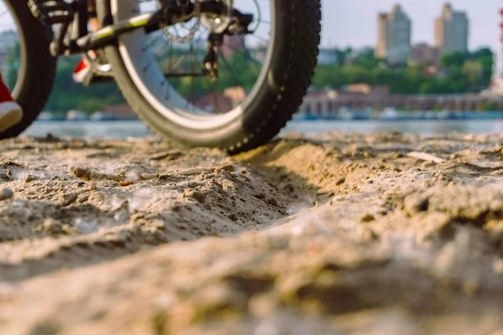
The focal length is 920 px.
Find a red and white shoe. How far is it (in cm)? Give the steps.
Pixel: (90, 73)
Edge pixels: (73, 76), (109, 64)
Size in the image = sqrt((109 - 73)^2 + (76 - 64)^2) = 38 px
Actual size: about 12.9 cm
Distance = focal length * actual size / size in the image = 920 * 12.9 / 38 = 312.3 cm
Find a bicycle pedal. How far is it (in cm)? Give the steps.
Pixel: (96, 79)
Edge pixels: (82, 82), (114, 79)
Size in the image = sqrt((114 - 82)^2 + (82 - 79)^2) = 32 px
Actual size: about 10.8 cm
Distance = focal length * actual size / size in the image = 920 * 10.8 / 32 = 310.5 cm
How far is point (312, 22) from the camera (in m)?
3.009
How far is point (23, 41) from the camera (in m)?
3.105
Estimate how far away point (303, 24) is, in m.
3.008
